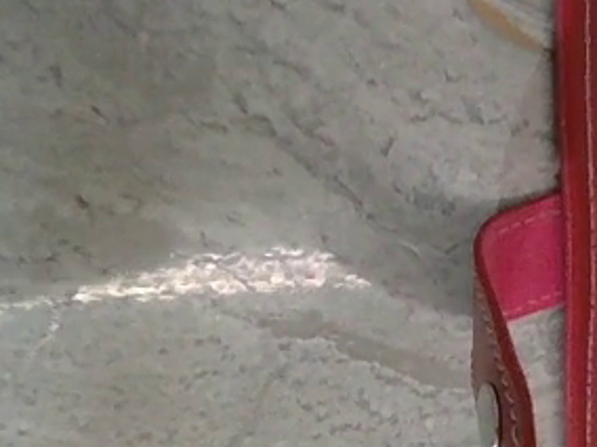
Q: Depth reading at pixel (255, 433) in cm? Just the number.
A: 14.0
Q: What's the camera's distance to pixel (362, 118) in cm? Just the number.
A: 12.2
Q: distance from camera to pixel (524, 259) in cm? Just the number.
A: 13.6
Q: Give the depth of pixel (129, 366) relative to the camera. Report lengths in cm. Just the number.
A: 12.9
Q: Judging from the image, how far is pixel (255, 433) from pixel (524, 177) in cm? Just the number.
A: 6.2
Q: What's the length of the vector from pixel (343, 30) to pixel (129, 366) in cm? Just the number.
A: 6.0
